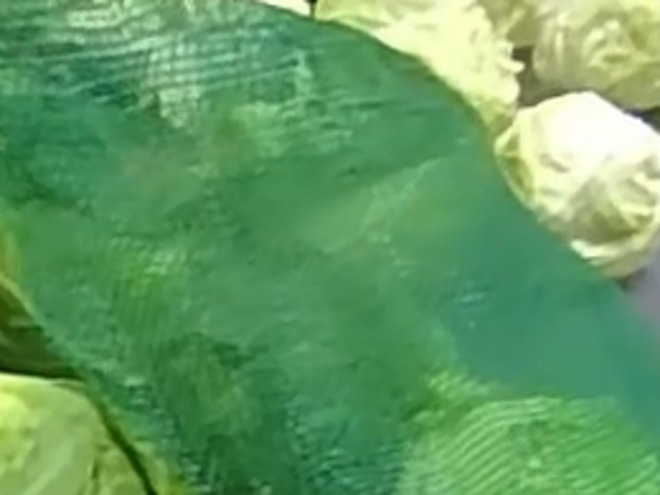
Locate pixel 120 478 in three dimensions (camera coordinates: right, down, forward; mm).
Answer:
(-88, 97, 653)

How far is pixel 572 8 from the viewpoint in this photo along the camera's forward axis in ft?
4.044

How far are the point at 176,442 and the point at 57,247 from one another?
0.464ft

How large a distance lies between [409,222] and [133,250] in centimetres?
14.8

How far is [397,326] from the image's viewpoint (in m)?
0.710

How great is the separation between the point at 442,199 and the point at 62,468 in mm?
282

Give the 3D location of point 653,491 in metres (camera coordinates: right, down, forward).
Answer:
(0.129, 0.097, 0.622)

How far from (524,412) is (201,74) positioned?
30.0cm

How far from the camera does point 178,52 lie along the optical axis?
0.853 meters

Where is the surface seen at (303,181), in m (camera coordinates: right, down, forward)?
(-0.014, -0.034, 0.822)

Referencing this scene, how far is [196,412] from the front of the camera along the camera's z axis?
694mm

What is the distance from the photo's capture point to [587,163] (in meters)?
0.987

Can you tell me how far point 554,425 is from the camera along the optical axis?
0.651 m

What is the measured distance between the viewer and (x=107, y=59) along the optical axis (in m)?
0.845

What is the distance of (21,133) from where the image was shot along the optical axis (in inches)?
32.26

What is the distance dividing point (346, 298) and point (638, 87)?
55.7 cm

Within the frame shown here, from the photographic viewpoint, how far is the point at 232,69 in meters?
0.853

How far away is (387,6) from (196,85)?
1.214 feet

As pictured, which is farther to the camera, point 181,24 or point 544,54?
point 544,54

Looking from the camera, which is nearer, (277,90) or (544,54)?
(277,90)
